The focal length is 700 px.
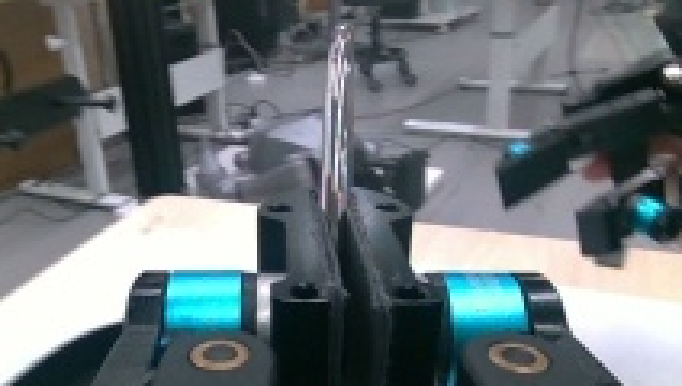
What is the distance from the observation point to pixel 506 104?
2721mm

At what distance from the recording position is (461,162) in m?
2.530

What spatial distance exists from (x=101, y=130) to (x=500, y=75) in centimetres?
144.5

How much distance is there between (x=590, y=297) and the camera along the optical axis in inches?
19.92

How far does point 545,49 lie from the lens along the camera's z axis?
3.139 metres

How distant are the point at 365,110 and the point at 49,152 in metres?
1.366

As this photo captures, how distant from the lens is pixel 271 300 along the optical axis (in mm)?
83

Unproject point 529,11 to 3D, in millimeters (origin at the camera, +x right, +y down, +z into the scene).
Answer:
(765, -747, 3042)

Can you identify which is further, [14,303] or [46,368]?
[14,303]

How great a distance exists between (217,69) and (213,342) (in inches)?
106.98

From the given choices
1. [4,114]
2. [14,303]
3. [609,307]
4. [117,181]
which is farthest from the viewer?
[117,181]

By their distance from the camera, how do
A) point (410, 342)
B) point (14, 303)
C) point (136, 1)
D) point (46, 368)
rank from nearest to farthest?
point (410, 342), point (46, 368), point (14, 303), point (136, 1)

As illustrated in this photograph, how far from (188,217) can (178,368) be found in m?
0.636

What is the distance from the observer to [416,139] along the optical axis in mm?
2770

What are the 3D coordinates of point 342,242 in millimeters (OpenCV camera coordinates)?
(0, 8, 104)

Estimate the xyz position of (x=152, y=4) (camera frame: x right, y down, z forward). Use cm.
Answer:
(-36.0, -35.7, 132.4)

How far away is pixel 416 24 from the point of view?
4.778 m

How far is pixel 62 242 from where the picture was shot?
2.037 metres

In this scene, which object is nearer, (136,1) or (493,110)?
(136,1)

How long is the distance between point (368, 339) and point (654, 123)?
299 millimetres

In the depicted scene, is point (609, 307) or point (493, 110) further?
point (493, 110)

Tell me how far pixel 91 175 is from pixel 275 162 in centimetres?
66.3

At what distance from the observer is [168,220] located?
0.689 metres
